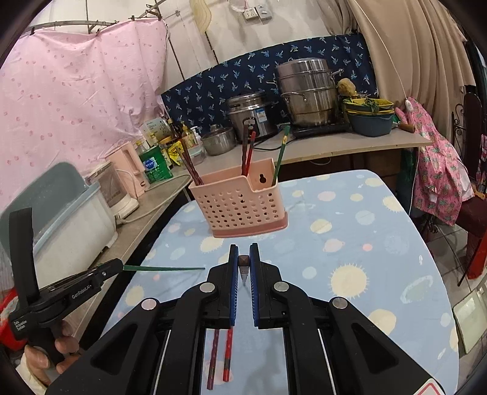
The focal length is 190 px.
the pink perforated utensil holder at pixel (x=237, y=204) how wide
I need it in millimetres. 180 mm.
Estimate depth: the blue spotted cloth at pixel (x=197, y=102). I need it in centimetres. 113.8 cm.
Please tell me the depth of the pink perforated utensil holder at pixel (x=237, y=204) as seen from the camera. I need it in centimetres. 39.2 cm.
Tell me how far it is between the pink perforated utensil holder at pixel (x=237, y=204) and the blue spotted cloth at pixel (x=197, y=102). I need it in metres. 1.074 m.
